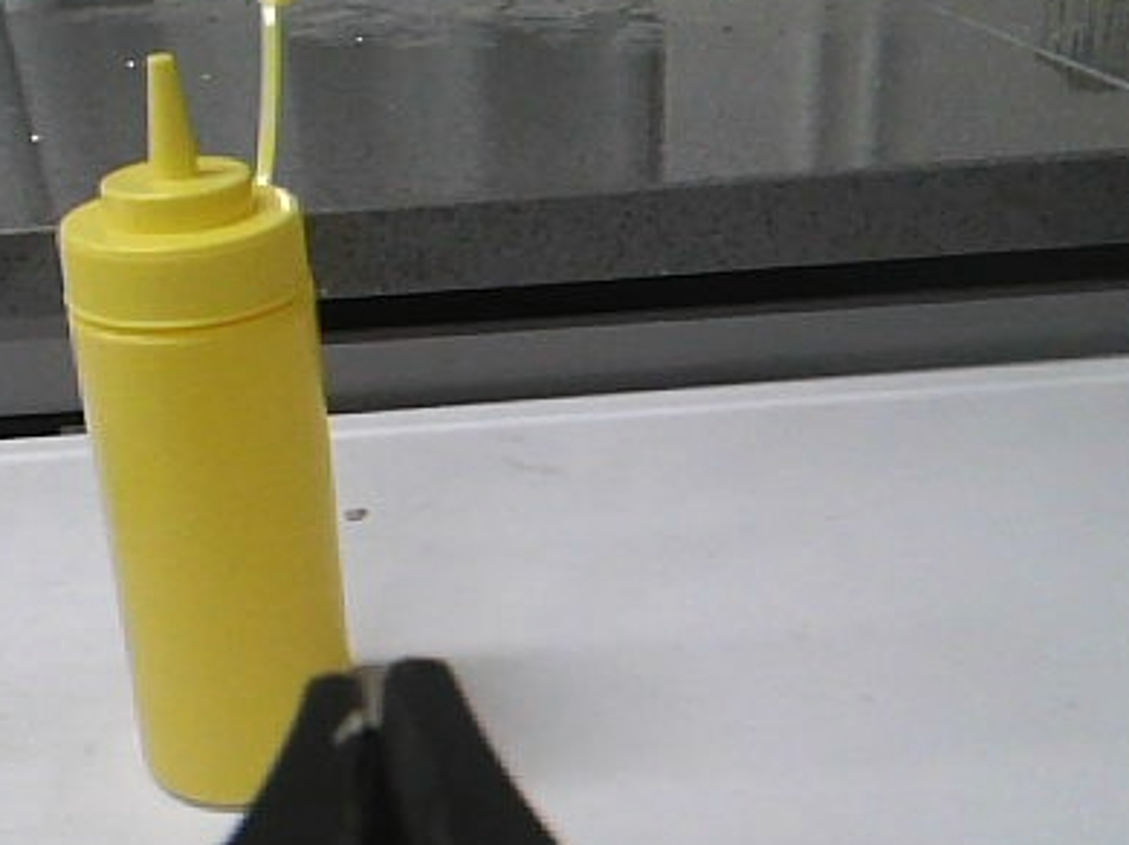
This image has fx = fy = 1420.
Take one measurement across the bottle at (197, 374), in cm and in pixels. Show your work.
Actual size ≈ 20.0 cm
Edge pixels: (170, 56), (235, 805)
Size in pixels = √((235 - 170)² + (805 - 56)²) = 752 px
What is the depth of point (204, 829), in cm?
38.6
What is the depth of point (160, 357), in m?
0.337
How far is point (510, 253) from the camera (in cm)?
58.5
